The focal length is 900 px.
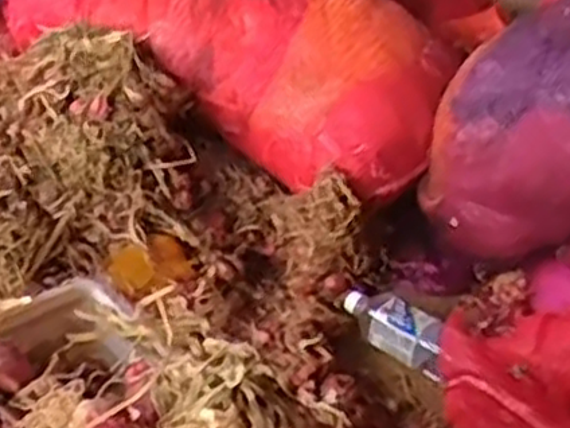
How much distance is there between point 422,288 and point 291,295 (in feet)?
0.649

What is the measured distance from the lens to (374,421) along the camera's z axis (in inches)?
42.49

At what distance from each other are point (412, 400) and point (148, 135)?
52.0 centimetres

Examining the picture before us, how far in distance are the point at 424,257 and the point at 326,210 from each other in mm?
204

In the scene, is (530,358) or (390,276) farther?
(390,276)

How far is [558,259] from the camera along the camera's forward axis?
1348 millimetres

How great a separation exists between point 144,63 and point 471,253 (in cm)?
55.7

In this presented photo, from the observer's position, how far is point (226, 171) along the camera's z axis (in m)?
1.399

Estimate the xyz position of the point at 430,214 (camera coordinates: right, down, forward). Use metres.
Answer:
(0.211, 0.001, 1.316)

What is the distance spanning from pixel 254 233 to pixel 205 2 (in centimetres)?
36.9

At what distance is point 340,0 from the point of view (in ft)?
4.448

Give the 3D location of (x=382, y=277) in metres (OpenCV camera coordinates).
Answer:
(0.141, 0.093, 1.319)

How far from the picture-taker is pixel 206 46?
140.4 centimetres

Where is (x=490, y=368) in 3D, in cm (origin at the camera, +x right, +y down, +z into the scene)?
(23.3, 17.5, 104.0)

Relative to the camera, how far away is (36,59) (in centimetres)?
132.2

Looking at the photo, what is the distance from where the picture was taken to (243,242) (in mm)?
1357

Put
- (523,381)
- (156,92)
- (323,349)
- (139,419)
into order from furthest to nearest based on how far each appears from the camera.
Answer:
1. (156,92)
2. (323,349)
3. (523,381)
4. (139,419)

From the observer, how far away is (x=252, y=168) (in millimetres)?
1407

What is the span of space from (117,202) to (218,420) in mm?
899

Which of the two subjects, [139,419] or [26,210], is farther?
[26,210]

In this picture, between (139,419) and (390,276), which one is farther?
(390,276)

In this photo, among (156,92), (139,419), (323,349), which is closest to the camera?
(139,419)

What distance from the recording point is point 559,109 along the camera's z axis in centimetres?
112.1
